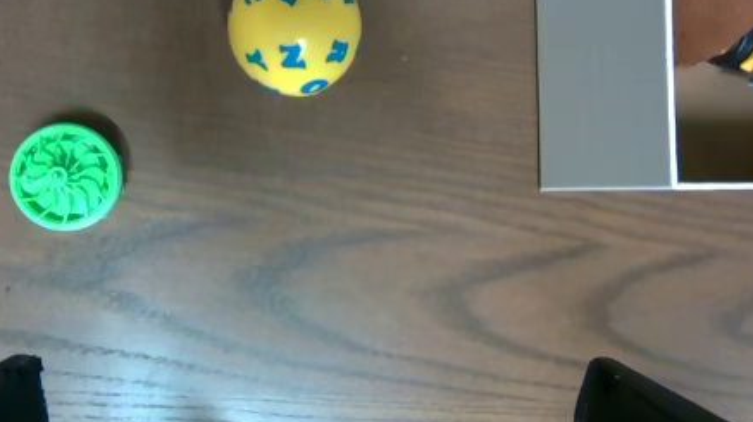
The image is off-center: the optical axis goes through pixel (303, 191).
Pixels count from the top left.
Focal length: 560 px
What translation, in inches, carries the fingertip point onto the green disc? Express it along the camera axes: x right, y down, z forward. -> (-4.5, -1.7, 6.7)
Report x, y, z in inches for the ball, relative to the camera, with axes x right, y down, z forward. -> (-0.2, -3.0, 9.7)
